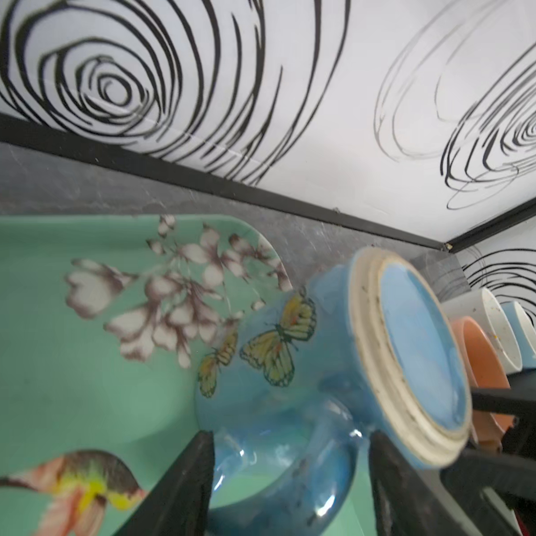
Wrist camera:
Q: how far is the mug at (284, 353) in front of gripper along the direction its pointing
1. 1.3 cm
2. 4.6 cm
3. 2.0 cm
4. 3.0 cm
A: 4
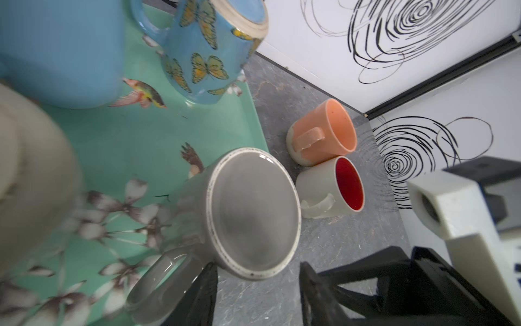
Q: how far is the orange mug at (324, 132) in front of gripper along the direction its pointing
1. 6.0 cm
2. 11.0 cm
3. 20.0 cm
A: 3
